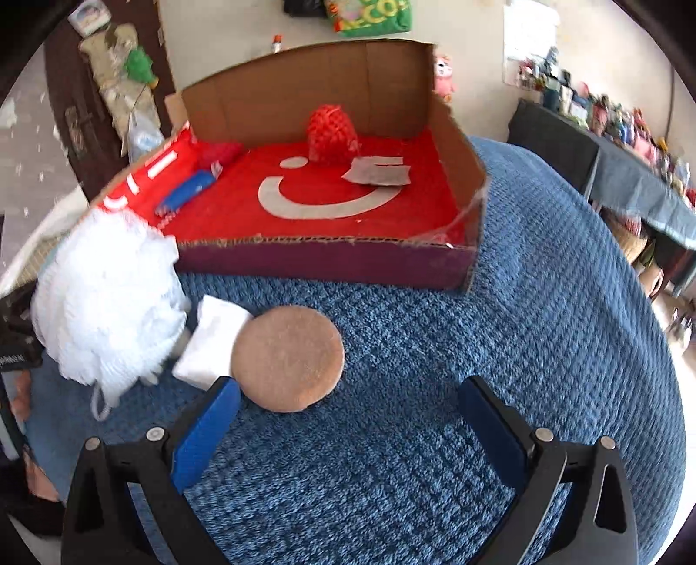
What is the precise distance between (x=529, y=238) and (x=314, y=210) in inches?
6.75

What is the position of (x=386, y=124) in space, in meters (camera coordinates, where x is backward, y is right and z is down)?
(-0.279, 0.047, -0.223)

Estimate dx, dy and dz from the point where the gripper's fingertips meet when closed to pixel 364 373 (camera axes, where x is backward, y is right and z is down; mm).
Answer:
(10, 6, -3)

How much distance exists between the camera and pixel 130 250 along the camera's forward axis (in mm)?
91

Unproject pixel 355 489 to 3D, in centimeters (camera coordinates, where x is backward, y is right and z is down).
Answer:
(-8.7, 0.2, 7.4)

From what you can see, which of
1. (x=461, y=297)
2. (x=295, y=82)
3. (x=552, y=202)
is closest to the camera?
(x=461, y=297)

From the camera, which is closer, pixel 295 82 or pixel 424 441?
pixel 424 441

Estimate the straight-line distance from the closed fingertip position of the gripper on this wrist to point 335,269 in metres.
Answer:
0.05

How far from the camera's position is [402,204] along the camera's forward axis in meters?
0.19

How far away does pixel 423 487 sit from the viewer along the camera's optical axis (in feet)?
0.27

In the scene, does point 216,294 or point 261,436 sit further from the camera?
point 216,294

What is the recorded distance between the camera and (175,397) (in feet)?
0.38

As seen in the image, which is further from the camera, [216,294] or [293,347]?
[216,294]

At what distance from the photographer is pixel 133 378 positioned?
98 millimetres

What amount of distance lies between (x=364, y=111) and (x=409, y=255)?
0.27 m

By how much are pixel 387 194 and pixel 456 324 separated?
127 mm

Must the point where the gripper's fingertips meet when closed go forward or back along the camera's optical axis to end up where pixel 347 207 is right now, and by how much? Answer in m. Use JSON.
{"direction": "forward", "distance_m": 0.067}

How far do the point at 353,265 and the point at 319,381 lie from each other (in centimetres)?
5.7

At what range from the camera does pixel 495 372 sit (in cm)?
11.1

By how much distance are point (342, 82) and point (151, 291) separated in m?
0.31

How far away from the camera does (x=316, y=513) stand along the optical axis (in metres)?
0.08

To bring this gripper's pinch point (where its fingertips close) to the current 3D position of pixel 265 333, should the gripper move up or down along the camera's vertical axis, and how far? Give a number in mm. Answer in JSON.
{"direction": "up", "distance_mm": 21}

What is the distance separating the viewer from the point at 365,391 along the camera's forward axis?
114 millimetres

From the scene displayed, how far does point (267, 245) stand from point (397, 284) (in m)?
0.07

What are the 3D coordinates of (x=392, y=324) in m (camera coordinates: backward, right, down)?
(-0.134, 0.022, 0.011)

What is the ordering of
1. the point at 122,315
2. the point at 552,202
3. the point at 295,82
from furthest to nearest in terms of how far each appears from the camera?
1. the point at 295,82
2. the point at 552,202
3. the point at 122,315

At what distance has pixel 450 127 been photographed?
0.14m
